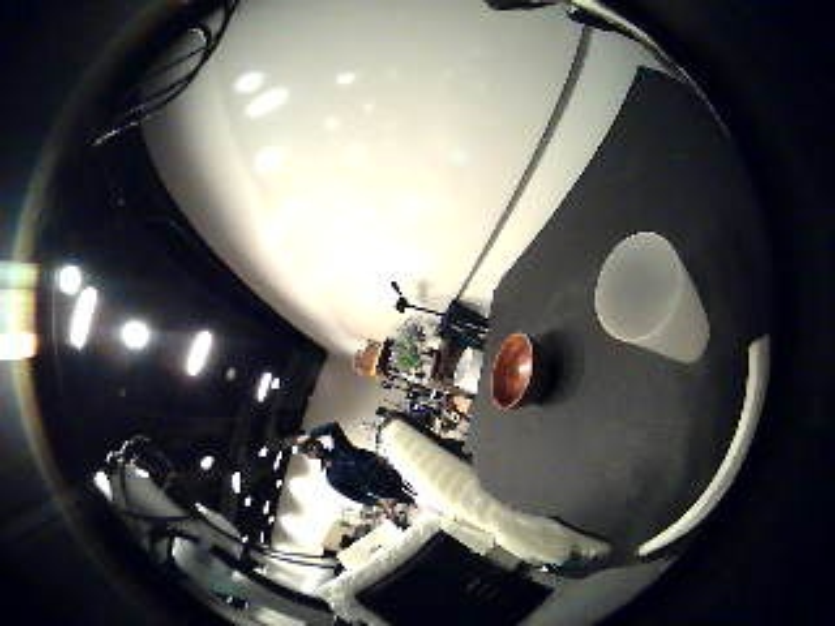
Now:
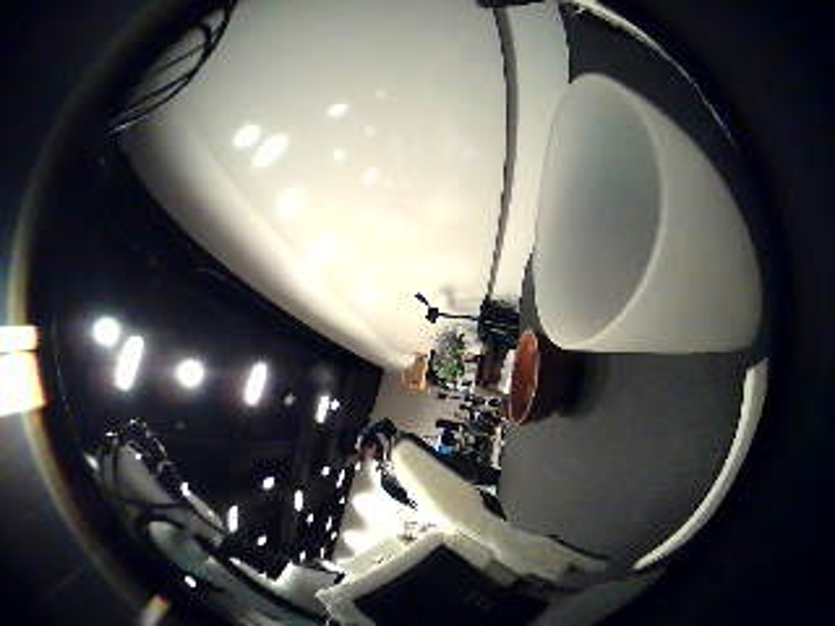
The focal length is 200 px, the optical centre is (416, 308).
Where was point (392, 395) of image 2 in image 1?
[334, 379]
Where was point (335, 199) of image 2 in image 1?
[338, 170]
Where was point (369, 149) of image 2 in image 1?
[395, 133]
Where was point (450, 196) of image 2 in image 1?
[456, 199]
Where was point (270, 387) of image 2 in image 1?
[212, 358]
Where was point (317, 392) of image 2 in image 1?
[260, 368]
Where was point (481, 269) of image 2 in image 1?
[460, 270]
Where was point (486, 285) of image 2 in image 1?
[461, 286]
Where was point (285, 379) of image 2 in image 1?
[229, 351]
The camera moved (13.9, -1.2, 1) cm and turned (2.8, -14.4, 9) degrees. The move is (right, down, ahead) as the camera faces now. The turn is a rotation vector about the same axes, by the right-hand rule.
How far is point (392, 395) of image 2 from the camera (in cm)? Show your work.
Same point in image 1: (334, 379)
Lens distortion: small
Corrected for the turn = (334, 379) rotated by (-2.8, 14.4, -9) degrees = (399, 393)
Shift in x = 399 - 392 = 7 px, too small to triangulate
Estimated depth ≈ 660.7 cm
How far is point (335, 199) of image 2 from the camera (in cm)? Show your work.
Same point in image 1: (338, 170)
Lens distortion: too large to triangulate
Estimated depth ≈ 79.3 cm
